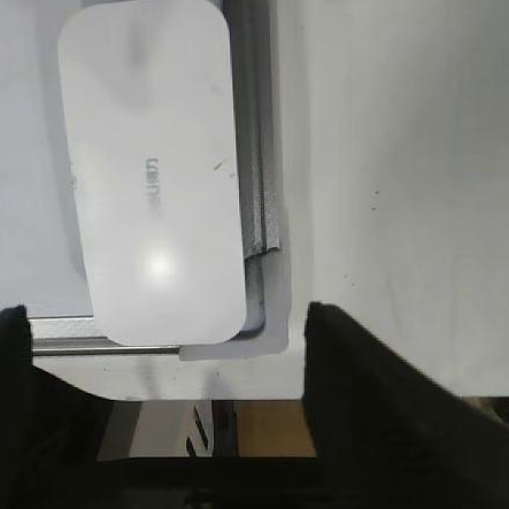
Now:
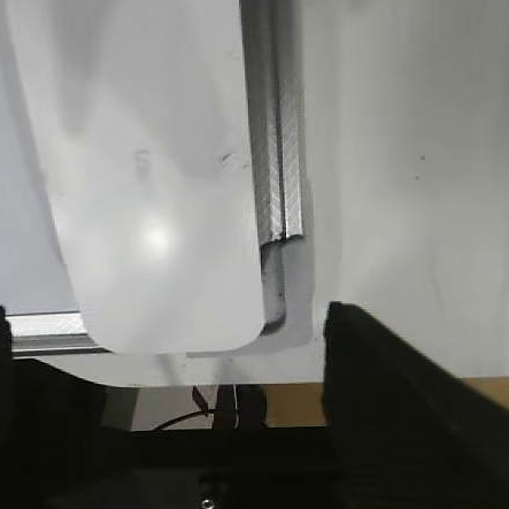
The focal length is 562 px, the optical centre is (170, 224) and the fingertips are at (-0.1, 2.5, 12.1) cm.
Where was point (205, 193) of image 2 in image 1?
[199, 198]
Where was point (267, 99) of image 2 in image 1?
[251, 139]
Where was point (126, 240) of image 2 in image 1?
[135, 239]
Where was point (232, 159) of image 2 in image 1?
[222, 168]
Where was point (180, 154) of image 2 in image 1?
[181, 163]
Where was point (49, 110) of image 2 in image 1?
[81, 122]
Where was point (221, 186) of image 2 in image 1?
[213, 191]
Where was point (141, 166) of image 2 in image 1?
[151, 171]
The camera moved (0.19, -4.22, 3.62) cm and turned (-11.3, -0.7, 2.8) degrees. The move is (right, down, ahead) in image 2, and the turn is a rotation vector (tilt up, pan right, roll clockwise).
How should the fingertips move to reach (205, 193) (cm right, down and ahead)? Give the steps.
Same point in image 1: (199, 198)
Lens distortion: small
Corrected for the turn = (199, 198) rotated by (11.3, 0.7, -2.8) degrees = (203, 83)
Parallax in y = 83 − 193 = -110 px
Pixels from centre = 83 − 224 = -141 px
Depth = (focal length × move down − pixels from centre × move ahead) / parallax = (562 × (-4.22) − (-141) × 3.62) / (-110) = (-2371.64 − (-510.42)) / (-110) = -1861.22 / (-110) = 16.9 cm
Right of the camera = (x − centre x) × depth / focal length = (205 − 170) × 16.9 / 562 = 1.1 cm
Down from the camera = (y − centre y) × depth / focal length = (193 − 224) × 16.9 / 562 = -0.9 cm
Offset = (right, down, depth) − fingertips = (1.1, -0.9, 16.9) − (-0.1, 2.5, 12.1) = (1.2, -3.4, 4.8) cm
Between the fingers? no
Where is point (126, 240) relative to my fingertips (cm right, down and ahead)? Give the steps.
Same point in image 1: (135, 239)
Lens distortion: small
Corrected for the turn = (135, 239) rotated by (11.3, 0.7, -2.8) degrees = (140, 129)
Parallax in y = 129 − 240 = -111 px
Pixels from centre = 129 − 224 = -95 px
Depth = (focal length × move down − pixels from centre × move ahead) / parallax = (562 × (-4.22) − (-95) × 3.62) / (-111) = (-2371.64 − (-343.9)) / (-111) = -2027.74 / (-111) = 18.3 cm
Right of the camera = (x − centre x) × depth / focal length = (126 − 170) × 18.3 / 562 = -1.4 cm
Down from the camera = (y − centre y) × depth / focal length = (240 − 224) × 18.3 / 562 = 0.5 cm
Offset = (right, down, depth) − fingertips = (-1.4, 0.5, 18.3) − (-0.1, 2.5, 12.1) = (-1.3, -2.0, 6.2) cm
Between the fingers? no
